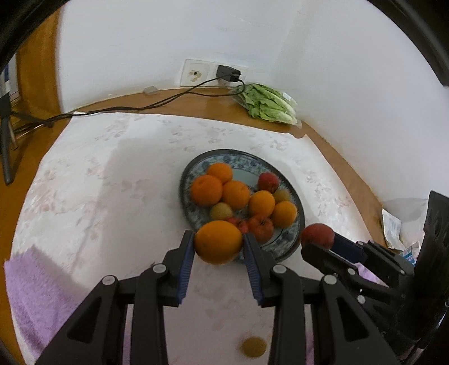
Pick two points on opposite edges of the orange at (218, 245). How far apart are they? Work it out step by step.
Real span ≈ 2.9 cm
Opposite edges: (218, 220), (218, 264)
Span in the image = 264 - 220 = 44 px
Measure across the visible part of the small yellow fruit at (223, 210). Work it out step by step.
Real span ≈ 2.3 cm
Opposite edges: (210, 211), (232, 210)
Span in the image = √((232 - 210)² + (211 - 210)²) = 22 px
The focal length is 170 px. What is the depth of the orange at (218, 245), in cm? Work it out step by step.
Distance = focal length · real span / span in the image = 170 · 2.9 / 44 = 11.2 cm
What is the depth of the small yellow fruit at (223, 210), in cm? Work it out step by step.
Distance = focal length · real span / span in the image = 170 · 2.3 / 22 = 17.8 cm
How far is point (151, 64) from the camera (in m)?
0.319
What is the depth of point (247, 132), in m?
0.353
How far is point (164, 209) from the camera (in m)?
0.188
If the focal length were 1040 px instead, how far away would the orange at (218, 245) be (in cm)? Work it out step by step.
Distance = focal length · real span / span in the image = 1040 · 2.9 / 44 = 68.5 cm
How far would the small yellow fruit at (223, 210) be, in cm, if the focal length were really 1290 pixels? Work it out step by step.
Distance = focal length · real span / span in the image = 1290 · 2.3 / 22 = 134.9 cm
